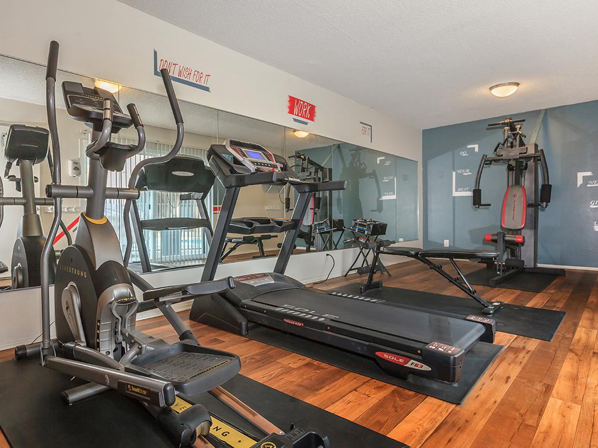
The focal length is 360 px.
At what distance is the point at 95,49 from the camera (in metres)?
2.58

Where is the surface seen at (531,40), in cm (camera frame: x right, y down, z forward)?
(219, -174, 338)

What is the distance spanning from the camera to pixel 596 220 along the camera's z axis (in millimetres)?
5228

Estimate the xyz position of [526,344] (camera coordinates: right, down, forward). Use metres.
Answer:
(1.47, 0.78, 2.31)

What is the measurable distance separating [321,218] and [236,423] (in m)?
3.49

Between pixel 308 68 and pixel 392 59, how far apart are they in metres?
0.91

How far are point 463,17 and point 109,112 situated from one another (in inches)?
114

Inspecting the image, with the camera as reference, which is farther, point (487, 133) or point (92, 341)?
point (487, 133)

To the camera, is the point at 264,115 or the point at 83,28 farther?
the point at 264,115

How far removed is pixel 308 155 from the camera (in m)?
4.52

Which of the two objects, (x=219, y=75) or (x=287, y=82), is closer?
(x=219, y=75)

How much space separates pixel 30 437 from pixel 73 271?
746 mm

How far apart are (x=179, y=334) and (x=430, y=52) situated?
354cm

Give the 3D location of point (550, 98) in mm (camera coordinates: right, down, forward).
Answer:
(3581, -1794, 5106)

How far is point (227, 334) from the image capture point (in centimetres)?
255

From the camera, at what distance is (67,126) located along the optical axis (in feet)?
8.00

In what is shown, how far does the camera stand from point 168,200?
314 centimetres

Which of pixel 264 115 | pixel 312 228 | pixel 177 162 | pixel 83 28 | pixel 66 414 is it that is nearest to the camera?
pixel 66 414

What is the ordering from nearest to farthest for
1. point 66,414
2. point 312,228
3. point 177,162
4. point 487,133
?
1. point 66,414
2. point 177,162
3. point 312,228
4. point 487,133

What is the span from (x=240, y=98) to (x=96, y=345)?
8.87 ft

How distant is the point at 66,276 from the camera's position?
6.06ft

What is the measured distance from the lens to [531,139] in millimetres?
5780

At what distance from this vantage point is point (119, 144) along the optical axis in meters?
1.64
